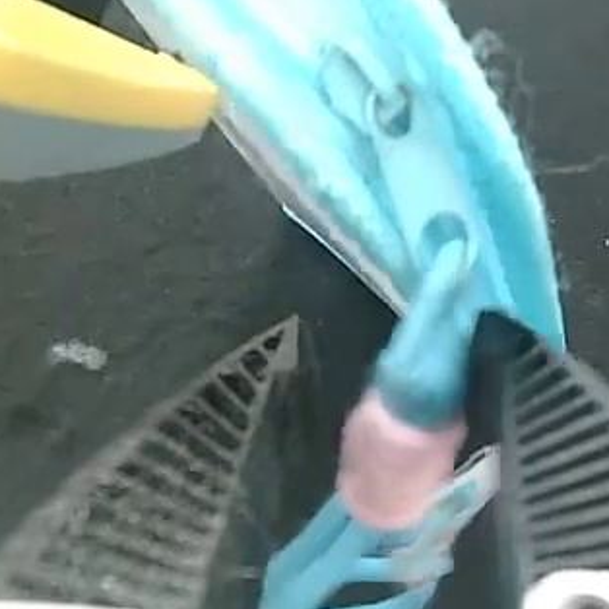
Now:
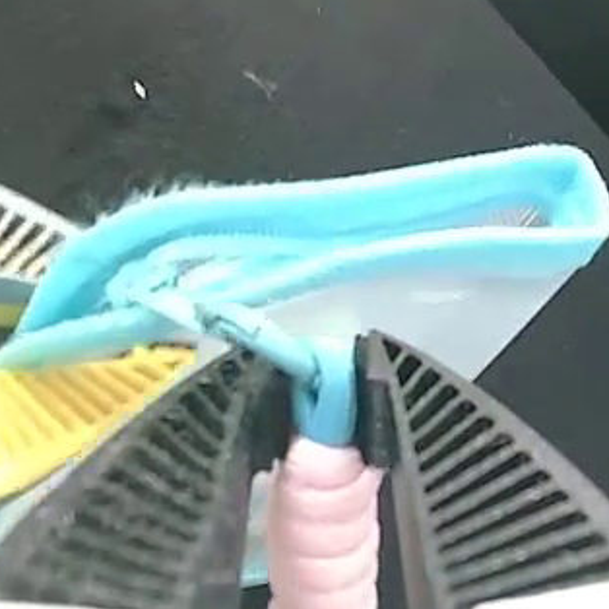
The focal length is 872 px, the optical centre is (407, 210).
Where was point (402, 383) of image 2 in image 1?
moved
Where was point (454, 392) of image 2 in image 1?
on the gripper
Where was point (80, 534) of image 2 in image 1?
on the gripper
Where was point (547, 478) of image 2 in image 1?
on the gripper
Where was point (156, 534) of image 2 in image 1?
on the gripper
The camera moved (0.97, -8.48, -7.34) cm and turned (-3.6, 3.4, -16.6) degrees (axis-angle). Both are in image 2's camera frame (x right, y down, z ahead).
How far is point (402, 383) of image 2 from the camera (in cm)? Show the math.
Same point in image 1: it moved, so can't triangulate
Estimated depth ~ 12.0 cm
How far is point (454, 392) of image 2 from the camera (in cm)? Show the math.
Same point in image 1: it moves with the camera, so can't triangulate
Estimated depth ~ 11.3 cm
